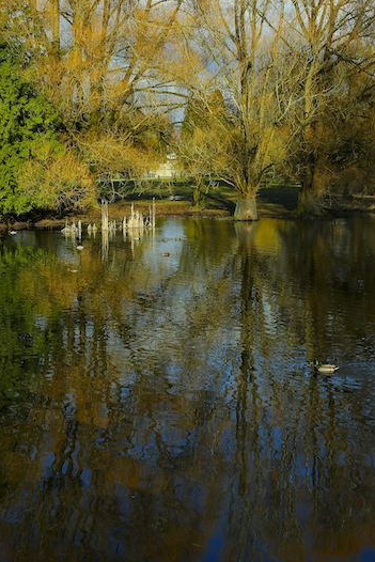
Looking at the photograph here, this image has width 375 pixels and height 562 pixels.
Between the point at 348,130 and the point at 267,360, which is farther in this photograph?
the point at 348,130

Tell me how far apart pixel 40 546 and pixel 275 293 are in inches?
436

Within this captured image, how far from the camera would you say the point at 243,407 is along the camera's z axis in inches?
346

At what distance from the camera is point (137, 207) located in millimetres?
38568

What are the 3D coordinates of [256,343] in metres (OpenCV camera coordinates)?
(0.96, 0.85, 11.80)

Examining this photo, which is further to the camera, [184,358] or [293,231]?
[293,231]

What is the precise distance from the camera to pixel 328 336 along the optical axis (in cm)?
1232

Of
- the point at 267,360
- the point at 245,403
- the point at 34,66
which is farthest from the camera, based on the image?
the point at 34,66

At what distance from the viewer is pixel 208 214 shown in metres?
38.4

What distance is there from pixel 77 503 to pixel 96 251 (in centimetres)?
1759

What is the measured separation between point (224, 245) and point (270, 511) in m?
19.7

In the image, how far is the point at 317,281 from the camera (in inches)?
706

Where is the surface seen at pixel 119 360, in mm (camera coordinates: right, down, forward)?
(-874, 1006, 10781)

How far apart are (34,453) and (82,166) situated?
24541mm

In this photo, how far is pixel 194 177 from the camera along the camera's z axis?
120ft

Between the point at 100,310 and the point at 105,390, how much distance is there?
495cm

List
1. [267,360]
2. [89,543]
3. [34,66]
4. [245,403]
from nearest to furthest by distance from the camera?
[89,543] < [245,403] < [267,360] < [34,66]

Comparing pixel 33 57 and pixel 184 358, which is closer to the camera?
pixel 184 358

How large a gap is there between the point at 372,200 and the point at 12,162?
23291 millimetres

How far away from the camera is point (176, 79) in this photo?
33296 mm

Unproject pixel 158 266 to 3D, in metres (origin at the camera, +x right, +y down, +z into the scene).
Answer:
(-0.70, -0.36, 20.35)

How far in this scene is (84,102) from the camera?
3165 centimetres

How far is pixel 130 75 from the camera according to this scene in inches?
1304
